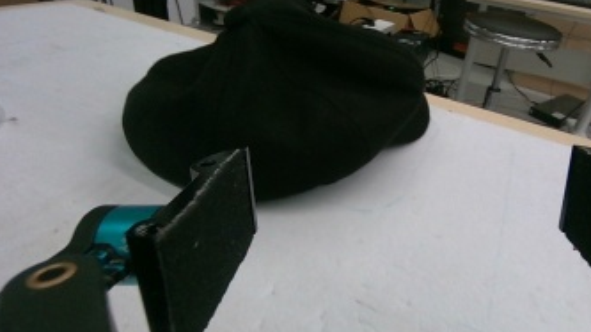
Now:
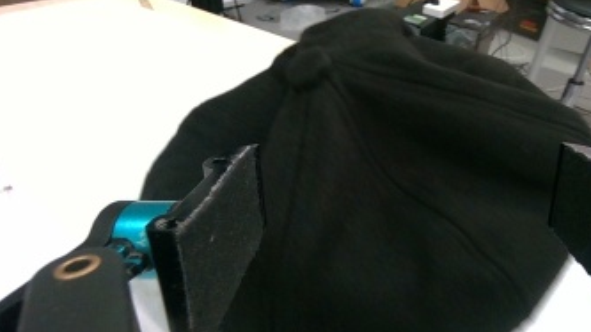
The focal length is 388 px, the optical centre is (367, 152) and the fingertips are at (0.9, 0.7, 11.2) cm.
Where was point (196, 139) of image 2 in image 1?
[161, 73]
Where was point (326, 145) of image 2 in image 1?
[247, 55]
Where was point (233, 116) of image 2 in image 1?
[184, 58]
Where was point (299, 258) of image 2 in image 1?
[228, 107]
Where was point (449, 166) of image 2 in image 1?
[324, 73]
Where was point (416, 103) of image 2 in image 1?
[300, 35]
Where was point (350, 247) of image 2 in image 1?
[259, 106]
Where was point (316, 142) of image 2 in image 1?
[241, 53]
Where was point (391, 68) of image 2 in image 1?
[289, 16]
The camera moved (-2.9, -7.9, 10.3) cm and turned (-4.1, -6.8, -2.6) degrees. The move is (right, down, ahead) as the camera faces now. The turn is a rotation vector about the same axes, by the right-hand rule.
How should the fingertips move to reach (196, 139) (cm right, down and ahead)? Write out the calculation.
Same point in image 1: (161, 73)
Lens distortion: small
With the camera's turn undone = (161, 73) rotated by (4.1, 6.8, 2.6) degrees = (218, 41)
Parallax in y = 41 - 139 = -98 px
Pixels from centre = 41 - 152 = -111 px
Depth = (focal length * move down - pixels from centre * move ahead) / parallax = (388 * (-7.9) - (-111) * 10.3) / (-98) = (-3065.2 - (-1143.3)) / (-98) = -1921.9 / (-98) = 19.6 cm
Right of the camera = (x - centre x) * depth / focal length = (196 - 367) * 19.6 / 388 = -8.6 cm
Down from the camera = (y - centre y) * depth / focal length = (139 - 152) * 19.6 / 388 = -0.7 cm
From the fingertips = (right, down, depth) - fingertips = (-8.6, -0.7, 19.6) - (0.9, 0.7, 11.2) = (-9.5, -1.4, 8.4) cm
Is that point where the fingertips would close? no
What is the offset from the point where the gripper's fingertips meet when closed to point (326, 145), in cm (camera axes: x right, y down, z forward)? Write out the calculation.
Same point in image 1: (247, 55)
Lens distortion: small
With the camera's turn undone = (247, 55) rotated by (4.1, 6.8, 2.6) degrees = (299, 24)
Parallax in y = 24 - 145 = -121 px
Pixels from centre = 24 - 152 = -128 px
Depth = (focal length * move down - pixels from centre * move ahead) / parallax = (388 * (-7.9) - (-128) * 10.3) / (-121) = (-3065.2 - (-1318.4)) / (-121) = -1746.8 / (-121) = 14.4 cm
Right of the camera = (x - centre x) * depth / focal length = (326 - 367) * 14.4 / 388 = -1.5 cm
Down from the camera = (y - centre y) * depth / focal length = (145 - 152) * 14.4 / 388 = -0.3 cm
From the fingertips = (right, down, depth) - fingertips = (-1.5, -0.3, 14.4) - (0.9, 0.7, 11.2) = (-2.4, -1.0, 3.2) cm
Is that point where the fingertips would close? no
